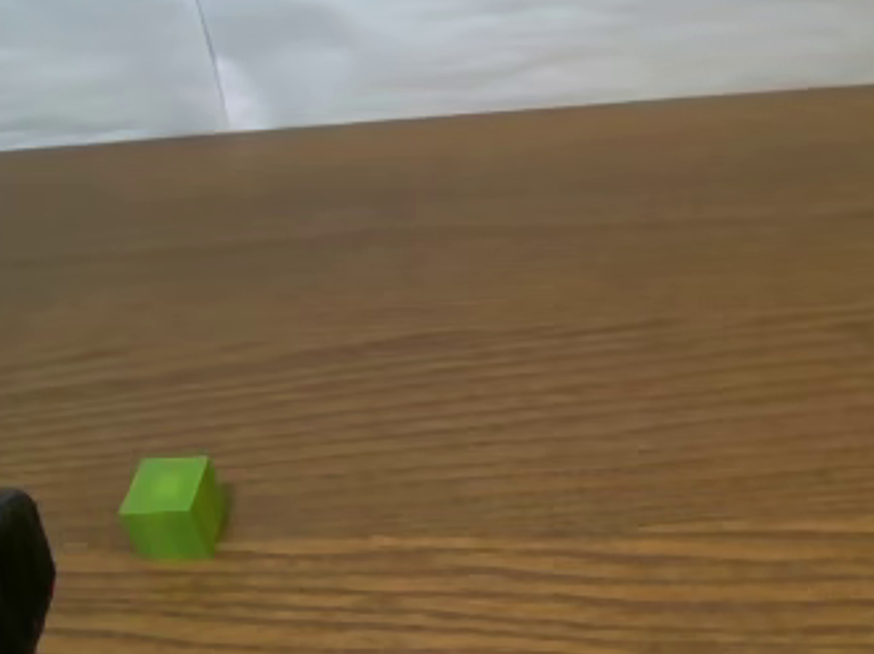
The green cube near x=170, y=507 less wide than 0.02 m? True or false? false
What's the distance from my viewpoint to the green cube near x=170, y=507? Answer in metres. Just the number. 0.305
